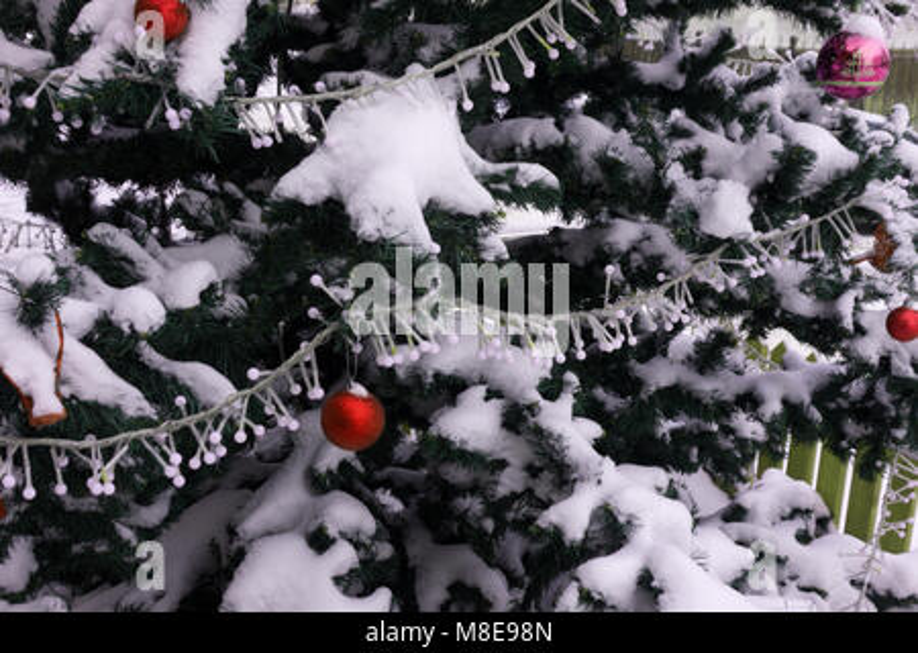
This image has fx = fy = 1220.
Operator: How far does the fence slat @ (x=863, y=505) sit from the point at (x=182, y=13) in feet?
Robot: About 6.5 feet apart.
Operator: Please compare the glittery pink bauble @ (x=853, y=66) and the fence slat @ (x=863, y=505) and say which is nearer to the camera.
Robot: Pretty sure it's the glittery pink bauble.
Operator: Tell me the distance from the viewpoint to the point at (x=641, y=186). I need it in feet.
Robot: Roughly 4.8 feet.
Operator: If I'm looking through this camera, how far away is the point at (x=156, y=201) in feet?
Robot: Close to 5.7 feet.
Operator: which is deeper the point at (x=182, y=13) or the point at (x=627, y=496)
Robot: Probably the point at (x=627, y=496).
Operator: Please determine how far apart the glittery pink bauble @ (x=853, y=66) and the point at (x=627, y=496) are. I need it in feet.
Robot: About 1.8 feet apart.
